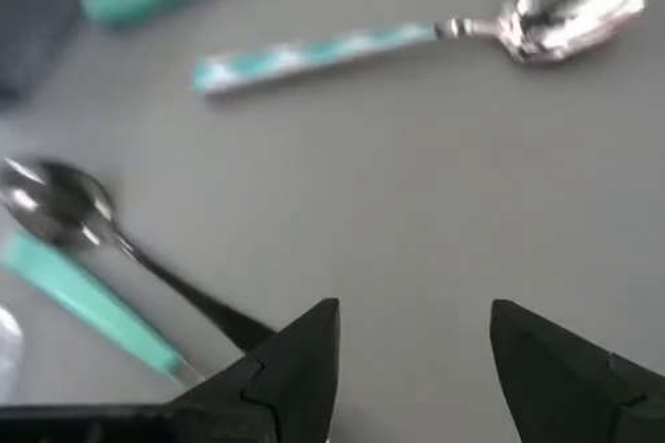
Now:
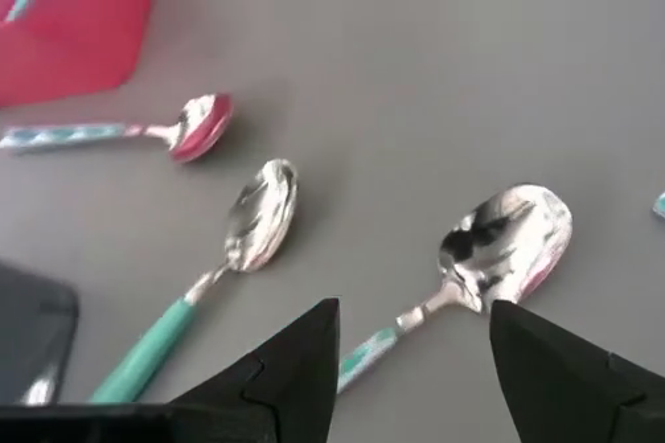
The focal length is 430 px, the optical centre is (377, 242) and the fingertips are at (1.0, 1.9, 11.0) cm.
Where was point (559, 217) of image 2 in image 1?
[628, 4]
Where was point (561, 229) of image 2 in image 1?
[625, 13]
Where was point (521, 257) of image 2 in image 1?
[576, 24]
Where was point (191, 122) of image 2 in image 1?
out of view
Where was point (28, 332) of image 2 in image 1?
out of view
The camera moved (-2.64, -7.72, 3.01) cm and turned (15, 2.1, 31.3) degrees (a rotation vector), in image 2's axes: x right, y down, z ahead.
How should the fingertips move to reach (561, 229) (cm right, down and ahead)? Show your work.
Same point in image 1: (625, 13)
Lens distortion: small
Corrected for the turn = (625, 13) rotated by (-15, -2.1, -31.3) degrees = (471, 64)
Shift in y = 64 - 229 = -165 px
Pixels from centre = 64 - 242 = -178 px
Depth = (focal length * move down - pixels from centre * move ahead) / shift = (430 * (-7.72) - (-178) * 3.01) / (-165) = (-3319.6 - (-535.78)) / (-165) = -2783.82 / (-165) = 16.9 cm
Right of the camera = (x - centre x) * depth / focal length = (561 - 377) * 16.9 / 430 = 7.2 cm
Down from the camera = (y - centre y) * depth / focal length = (229 - 242) * 16.9 / 430 = -0.5 cm
From the fingertips = (right, down, depth) - fingertips = (7.2, -0.5, 16.9) - (1.0, 1.9, 11.0) = (6.2, -2.4, 5.9) cm
Is that point where the fingertips would close? no
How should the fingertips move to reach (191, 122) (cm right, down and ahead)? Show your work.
Same point in image 1: out of view, so can't triangulate
Depth ≈ 23.9 cm
Right of the camera ≈ -10.5 cm
Down from the camera ≈ -6.7 cm
From the fingertips = (right, down, depth) - fingertips = (-10.5, -6.7, 23.9) - (1.0, 1.9, 11.0) = (-11.5, -8.6, 12.9) cm
Is that point where the fingertips would close? no
